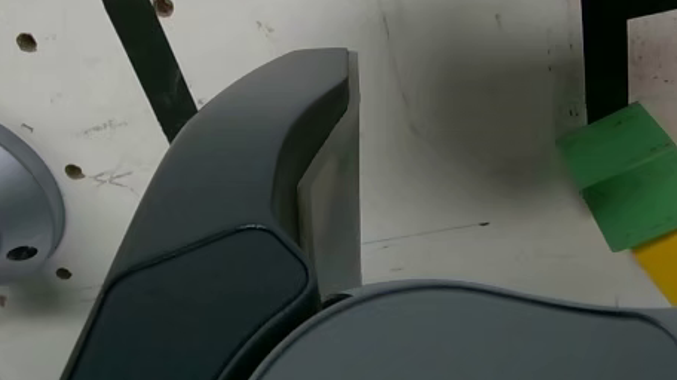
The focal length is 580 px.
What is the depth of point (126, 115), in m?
0.268
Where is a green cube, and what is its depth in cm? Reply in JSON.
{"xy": [630, 172], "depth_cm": 23.3}
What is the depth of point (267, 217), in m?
0.077
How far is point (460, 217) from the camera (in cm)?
29.1
